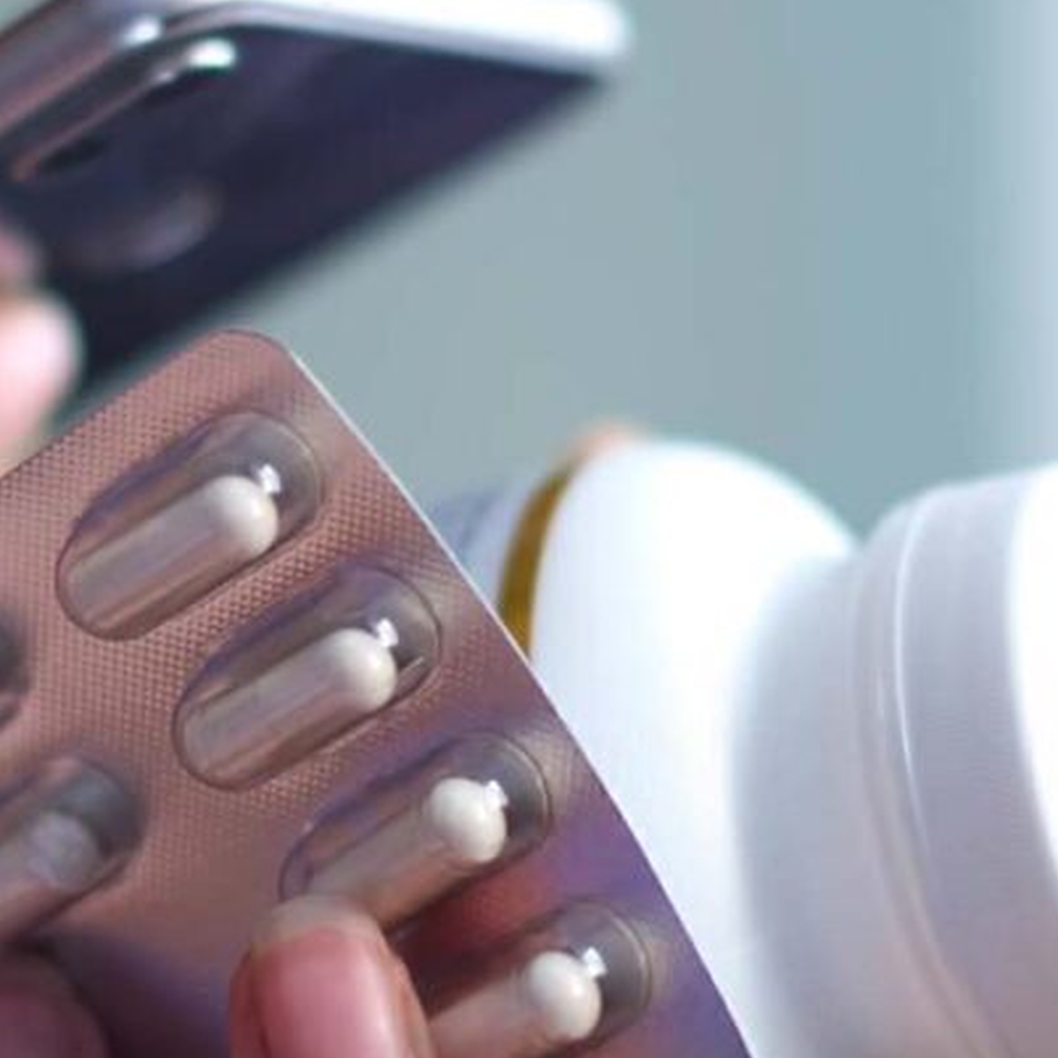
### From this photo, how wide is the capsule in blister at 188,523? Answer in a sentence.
From the image, the width of the capsule in blister at 188,523 is estimated at 9 mm.

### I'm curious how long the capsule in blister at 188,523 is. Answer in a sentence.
The length of the capsule in blister at 188,523 is about 20 mm.

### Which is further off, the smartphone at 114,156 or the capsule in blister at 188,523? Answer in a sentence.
Of the pair the smartphone at 114,156 and the capsule in blister at 188,523, the one farther out is the smartphone.

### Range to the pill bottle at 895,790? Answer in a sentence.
The pill bottle at 895,790 appears at a camera distance of 286 mm.

